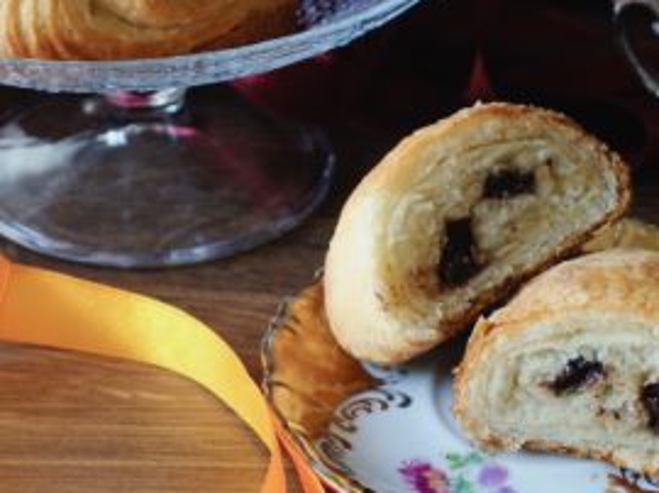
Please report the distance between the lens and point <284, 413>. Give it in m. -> 0.579 m
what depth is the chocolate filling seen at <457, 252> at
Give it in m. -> 0.603 m
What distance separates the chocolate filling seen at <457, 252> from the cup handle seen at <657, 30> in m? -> 0.120 m
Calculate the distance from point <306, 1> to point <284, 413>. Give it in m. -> 0.147 m
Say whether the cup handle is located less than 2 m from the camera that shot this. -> yes
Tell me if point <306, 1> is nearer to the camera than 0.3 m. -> no
